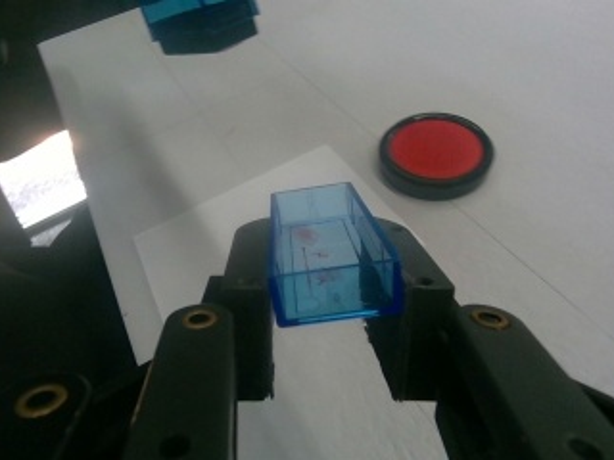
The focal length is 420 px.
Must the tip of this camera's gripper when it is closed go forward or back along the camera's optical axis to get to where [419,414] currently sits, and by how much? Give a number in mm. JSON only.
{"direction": "forward", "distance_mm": 72}

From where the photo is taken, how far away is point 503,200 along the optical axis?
0.822ft

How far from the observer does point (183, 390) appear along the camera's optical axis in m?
0.053

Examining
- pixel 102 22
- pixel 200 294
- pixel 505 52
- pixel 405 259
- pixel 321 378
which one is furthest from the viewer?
pixel 102 22

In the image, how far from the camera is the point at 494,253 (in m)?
0.230

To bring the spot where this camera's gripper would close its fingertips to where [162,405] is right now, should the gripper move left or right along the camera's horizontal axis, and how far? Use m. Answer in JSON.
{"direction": "left", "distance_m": 0.020}

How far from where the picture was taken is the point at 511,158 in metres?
0.270

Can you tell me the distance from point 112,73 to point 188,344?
0.409m

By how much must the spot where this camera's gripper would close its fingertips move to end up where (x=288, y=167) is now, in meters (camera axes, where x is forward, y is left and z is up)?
(0.174, 0.015, 0.049)

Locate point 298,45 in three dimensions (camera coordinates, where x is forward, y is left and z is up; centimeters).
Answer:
(38.4, 0.8, 17.1)

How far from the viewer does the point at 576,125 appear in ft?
0.923

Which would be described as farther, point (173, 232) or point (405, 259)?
point (173, 232)

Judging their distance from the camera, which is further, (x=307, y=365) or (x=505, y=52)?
(x=505, y=52)

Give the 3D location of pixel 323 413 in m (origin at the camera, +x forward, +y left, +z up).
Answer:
(0.189, -0.007, -0.083)

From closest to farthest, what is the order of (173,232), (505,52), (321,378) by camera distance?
1. (321,378)
2. (173,232)
3. (505,52)

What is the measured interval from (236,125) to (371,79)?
114 millimetres

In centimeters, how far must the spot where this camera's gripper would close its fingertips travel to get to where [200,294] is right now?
14.0

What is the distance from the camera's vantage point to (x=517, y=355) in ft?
0.204

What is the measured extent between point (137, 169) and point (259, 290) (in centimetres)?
26.3

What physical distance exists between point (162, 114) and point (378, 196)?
0.658ft

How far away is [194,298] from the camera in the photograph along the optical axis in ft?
0.763

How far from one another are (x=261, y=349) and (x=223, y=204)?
207mm

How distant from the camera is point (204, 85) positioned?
36.1 centimetres

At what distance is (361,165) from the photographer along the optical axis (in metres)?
0.281

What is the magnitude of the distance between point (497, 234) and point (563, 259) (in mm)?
33

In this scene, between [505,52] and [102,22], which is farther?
[102,22]

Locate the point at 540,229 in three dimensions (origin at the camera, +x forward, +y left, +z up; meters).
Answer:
(0.236, -0.128, 0.001)
